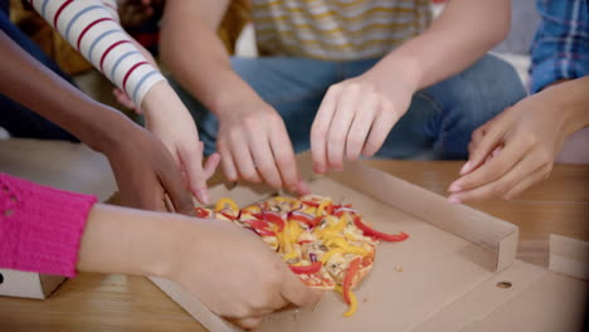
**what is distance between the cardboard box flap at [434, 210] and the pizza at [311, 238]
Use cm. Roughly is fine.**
Just about 16 cm.

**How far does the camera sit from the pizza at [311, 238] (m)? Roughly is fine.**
1.01 m or so.

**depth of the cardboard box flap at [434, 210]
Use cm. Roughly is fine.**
Depth: 102 cm.

